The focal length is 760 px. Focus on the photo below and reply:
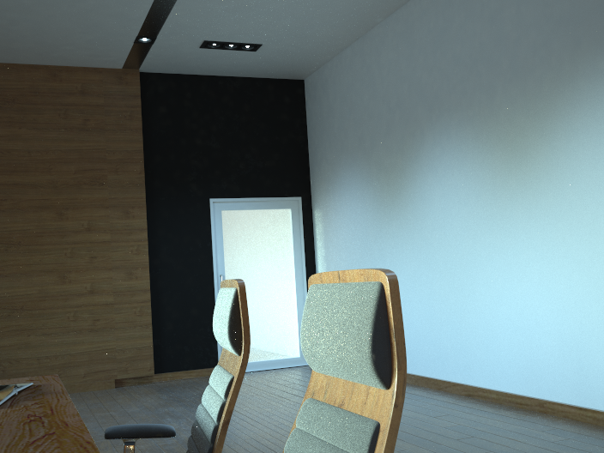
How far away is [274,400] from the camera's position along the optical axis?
708 cm

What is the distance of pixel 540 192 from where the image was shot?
5537 mm

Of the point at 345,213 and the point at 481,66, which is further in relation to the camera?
the point at 345,213

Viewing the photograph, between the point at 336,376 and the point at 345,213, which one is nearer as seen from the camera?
the point at 336,376

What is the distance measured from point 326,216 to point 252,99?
70.2 inches

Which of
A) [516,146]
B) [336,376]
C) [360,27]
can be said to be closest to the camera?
[336,376]

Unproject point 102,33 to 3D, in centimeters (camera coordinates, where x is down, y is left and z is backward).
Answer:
(-195, 201, -782)

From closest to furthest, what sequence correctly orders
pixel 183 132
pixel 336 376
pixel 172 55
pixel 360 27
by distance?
pixel 336 376, pixel 360 27, pixel 172 55, pixel 183 132

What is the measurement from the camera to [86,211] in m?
8.83

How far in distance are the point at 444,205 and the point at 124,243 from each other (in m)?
3.99

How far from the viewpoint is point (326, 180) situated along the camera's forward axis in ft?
30.9

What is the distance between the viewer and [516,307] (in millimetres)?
5844

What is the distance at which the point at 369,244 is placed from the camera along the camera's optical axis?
8324mm

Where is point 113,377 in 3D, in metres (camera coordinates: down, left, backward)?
(1.72, 2.14, -8.78)

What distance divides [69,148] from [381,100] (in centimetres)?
361

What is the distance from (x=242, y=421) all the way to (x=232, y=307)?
4.27 m

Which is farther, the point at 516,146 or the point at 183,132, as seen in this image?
the point at 183,132

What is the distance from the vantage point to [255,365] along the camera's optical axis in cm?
947

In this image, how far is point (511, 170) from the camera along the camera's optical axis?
230 inches

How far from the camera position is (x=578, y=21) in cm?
510

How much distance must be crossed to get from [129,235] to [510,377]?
192 inches

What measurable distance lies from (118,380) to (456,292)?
4282mm

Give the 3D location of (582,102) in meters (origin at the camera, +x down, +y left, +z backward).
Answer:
(-0.84, -1.91, -5.08)
